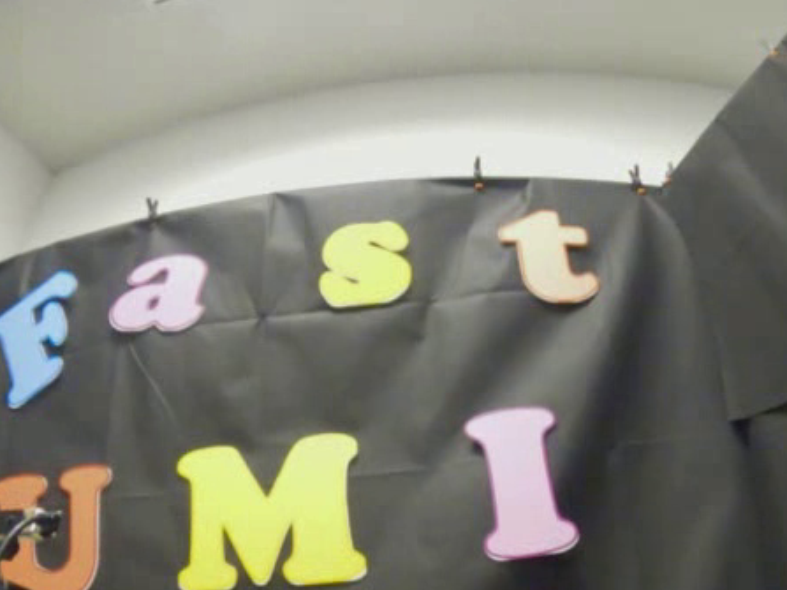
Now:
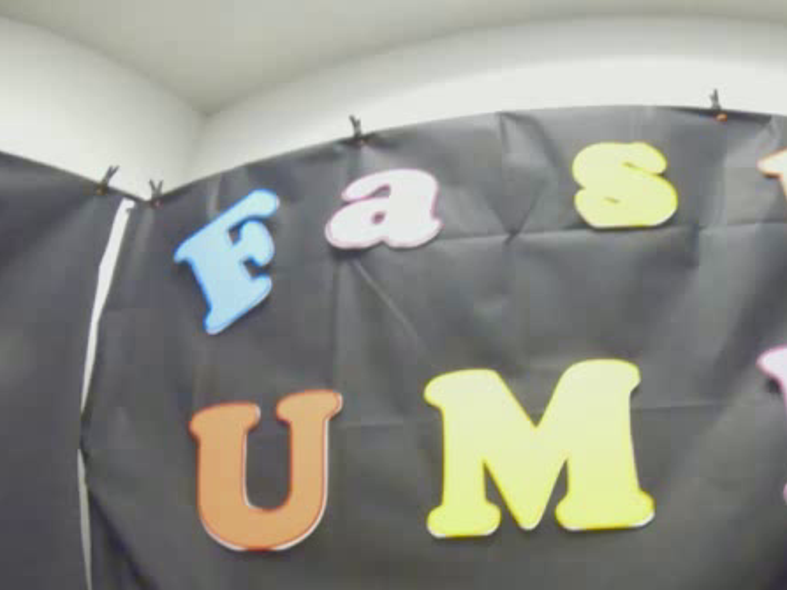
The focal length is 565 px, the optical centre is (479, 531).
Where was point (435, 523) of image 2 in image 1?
[185, 582]
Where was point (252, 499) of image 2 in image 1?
[40, 560]
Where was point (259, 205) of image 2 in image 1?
[61, 286]
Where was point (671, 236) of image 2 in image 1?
[403, 312]
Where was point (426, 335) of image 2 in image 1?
[181, 414]
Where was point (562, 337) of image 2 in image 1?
[294, 413]
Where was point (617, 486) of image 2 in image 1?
[334, 547]
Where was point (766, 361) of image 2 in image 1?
[471, 427]
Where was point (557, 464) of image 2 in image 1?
[283, 528]
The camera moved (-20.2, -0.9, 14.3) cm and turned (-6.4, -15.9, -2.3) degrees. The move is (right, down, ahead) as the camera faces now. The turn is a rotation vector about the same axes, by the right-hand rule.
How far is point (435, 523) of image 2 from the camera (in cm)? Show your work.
In image 1: (185, 582)
Lens distortion: too large to triangulate
Depth ≈ 91.5 cm
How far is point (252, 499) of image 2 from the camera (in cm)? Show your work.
In image 1: (40, 560)
Lens distortion: too large to triangulate
Depth ≈ 97.3 cm
